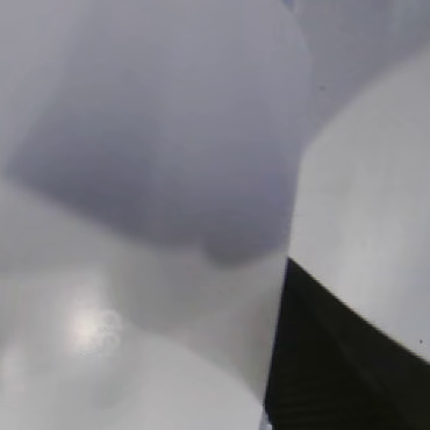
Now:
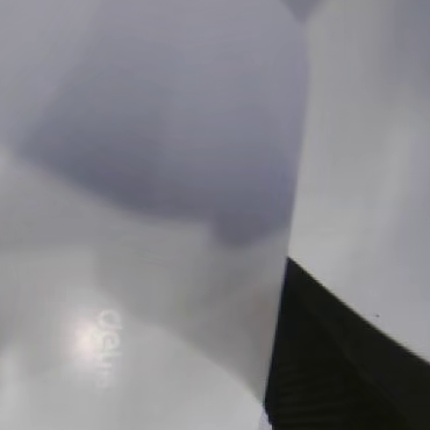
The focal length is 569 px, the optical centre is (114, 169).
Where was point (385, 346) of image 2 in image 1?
on the gripper
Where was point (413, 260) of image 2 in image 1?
out of view
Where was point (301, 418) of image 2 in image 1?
on the gripper
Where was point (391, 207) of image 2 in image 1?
out of view
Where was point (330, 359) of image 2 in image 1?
on the gripper
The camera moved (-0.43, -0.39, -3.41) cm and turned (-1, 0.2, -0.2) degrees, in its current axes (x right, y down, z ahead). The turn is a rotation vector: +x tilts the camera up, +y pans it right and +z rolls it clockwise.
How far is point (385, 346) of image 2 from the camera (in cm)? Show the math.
Match in image 1: it moves with the camera, so can't triangulate
Depth ≈ 8.3 cm
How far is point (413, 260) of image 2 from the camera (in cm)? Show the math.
Match in image 1: out of view, so can't triangulate
Depth ≈ 18.8 cm
